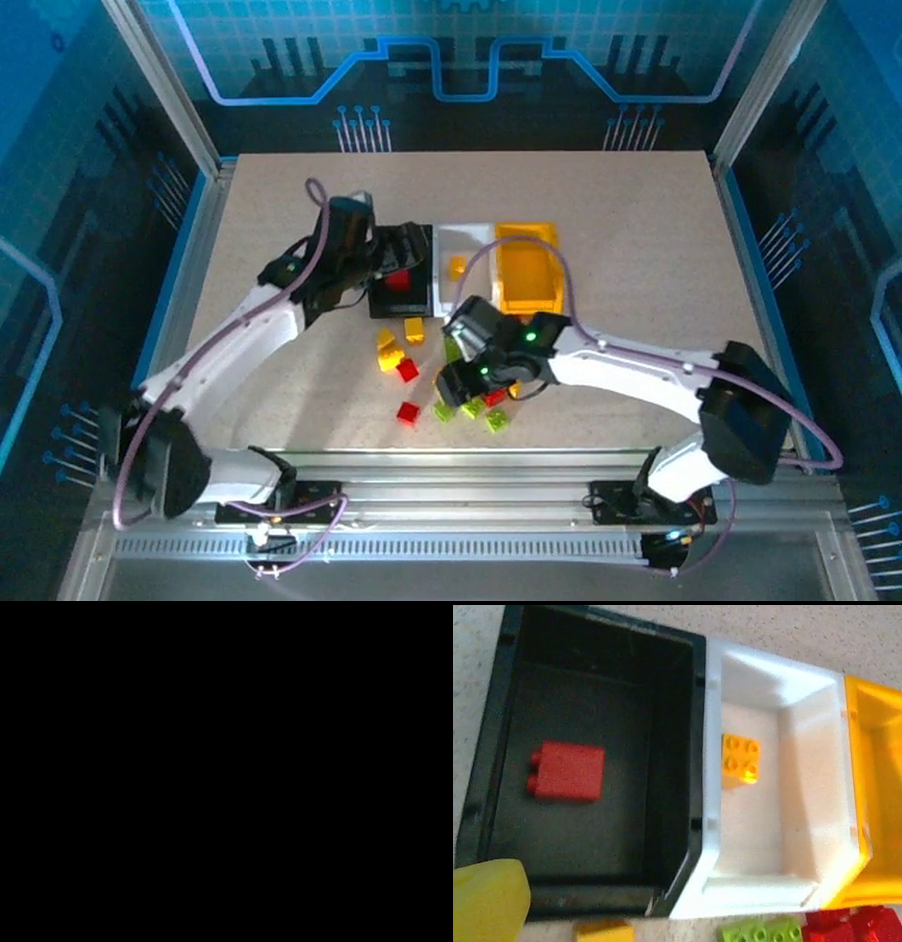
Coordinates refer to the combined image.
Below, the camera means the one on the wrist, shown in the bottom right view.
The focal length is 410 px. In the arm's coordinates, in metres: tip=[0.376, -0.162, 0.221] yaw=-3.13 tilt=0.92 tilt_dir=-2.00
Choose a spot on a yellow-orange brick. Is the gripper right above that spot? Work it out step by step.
Yellow-orange brick: at (741, 760)
Where the gripper would land: (571, 875)
Offset right in the picture ≈ 0.105 m
Offset up in the picture ≈ 0.082 m
Picture right, in the arm's axes = (cos(yaw), sin(yaw)) = (cos(-3.13), sin(-3.13)) = (-1.000, -0.012)
Picture up, in the arm's axes = (-sin(yaw), cos(yaw)) = (0.012, -1.000)
Move = offset right × picture right + offset up × picture up = 0.105 × (-1.000, -0.012) + 0.082 × (0.012, -1.000) = (-0.104, -0.083) m
Target = tip + move = (0.376, -0.162) + (-0.104, -0.083) = (0.272, -0.245) m
Distance to move = √((-0.104)² + (-0.083)²) = 0.133 m
Lined up (within 0.02 m)? 0.133 ≥ 0.02, so no
